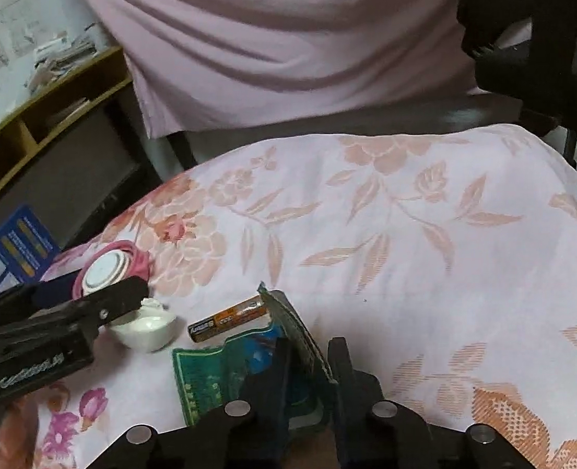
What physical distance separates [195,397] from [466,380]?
0.101 metres

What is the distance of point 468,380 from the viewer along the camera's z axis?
0.297 feet

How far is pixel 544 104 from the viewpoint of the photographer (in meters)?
0.283

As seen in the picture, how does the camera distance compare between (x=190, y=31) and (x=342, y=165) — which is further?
(x=190, y=31)

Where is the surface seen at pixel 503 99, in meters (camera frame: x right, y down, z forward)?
(0.604, -0.405, 0.710)

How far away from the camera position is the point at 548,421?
0.065 m

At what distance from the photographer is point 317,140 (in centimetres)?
21.4

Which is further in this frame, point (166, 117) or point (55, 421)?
point (166, 117)

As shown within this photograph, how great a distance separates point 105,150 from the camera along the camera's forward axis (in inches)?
49.71

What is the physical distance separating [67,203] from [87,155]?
233mm

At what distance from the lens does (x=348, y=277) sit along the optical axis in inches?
5.79

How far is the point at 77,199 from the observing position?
1146 mm

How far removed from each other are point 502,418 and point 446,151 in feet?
0.457

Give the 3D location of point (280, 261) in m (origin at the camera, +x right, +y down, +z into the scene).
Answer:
(-0.004, 0.014, 0.170)

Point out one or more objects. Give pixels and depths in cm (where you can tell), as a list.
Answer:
- battery [227, 319]: 15.4 cm
- wrapper [251, 370]
- small cup [146, 328]: 15.0 cm

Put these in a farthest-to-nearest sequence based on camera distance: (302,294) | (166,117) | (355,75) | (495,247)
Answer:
(166,117), (355,75), (302,294), (495,247)

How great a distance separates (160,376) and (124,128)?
1467 mm

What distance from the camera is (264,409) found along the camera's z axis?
75 mm
